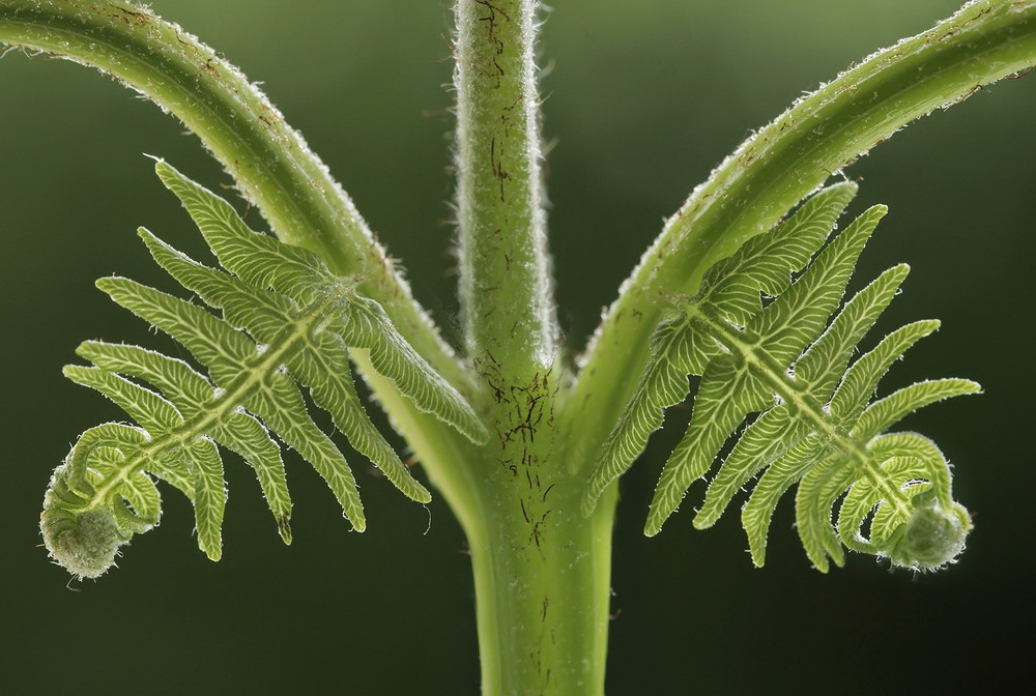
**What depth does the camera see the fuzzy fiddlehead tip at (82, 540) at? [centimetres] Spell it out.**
Eight centimetres

